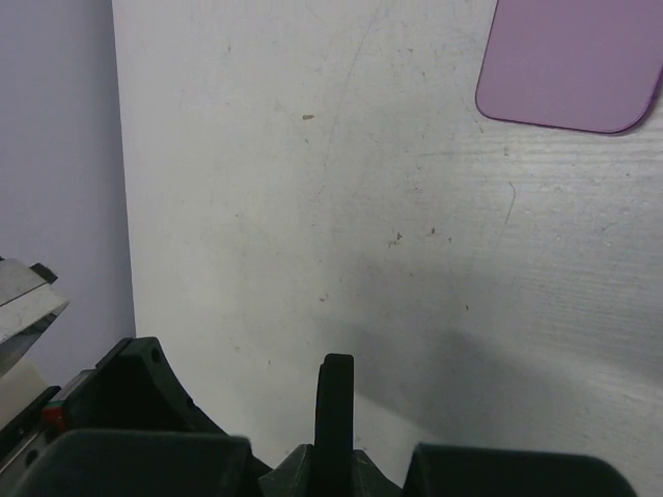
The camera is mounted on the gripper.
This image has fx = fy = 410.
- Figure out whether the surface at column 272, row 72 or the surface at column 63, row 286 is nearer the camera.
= surface at column 272, row 72
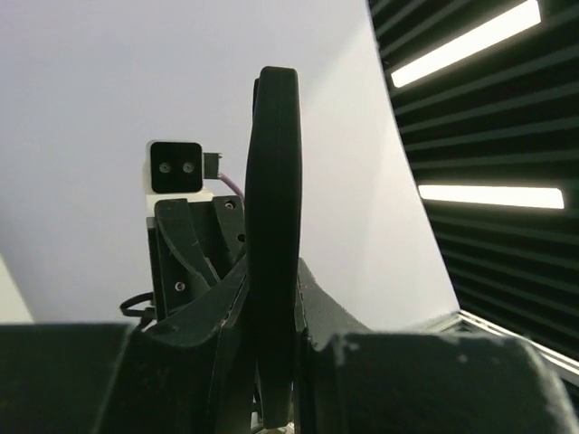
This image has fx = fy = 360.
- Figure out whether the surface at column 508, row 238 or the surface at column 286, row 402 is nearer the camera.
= surface at column 286, row 402
